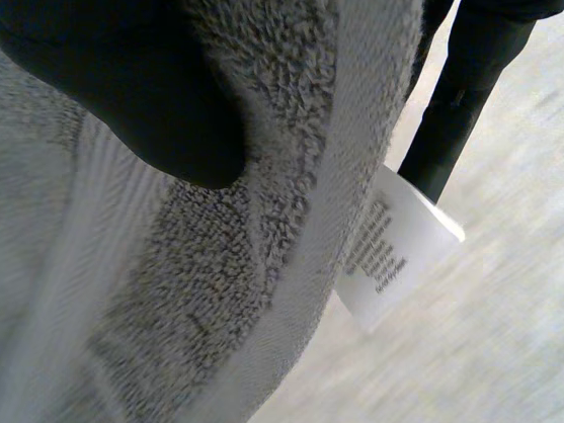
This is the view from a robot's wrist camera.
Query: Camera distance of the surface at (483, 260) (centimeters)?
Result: 53.8 cm
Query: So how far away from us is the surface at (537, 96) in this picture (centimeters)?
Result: 59.5 cm
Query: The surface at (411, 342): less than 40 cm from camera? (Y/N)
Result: N
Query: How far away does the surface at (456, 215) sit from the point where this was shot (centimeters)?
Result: 54.7 cm
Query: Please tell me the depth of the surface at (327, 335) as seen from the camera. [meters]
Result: 0.501 m
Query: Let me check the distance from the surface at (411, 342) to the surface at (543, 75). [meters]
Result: 0.453 m
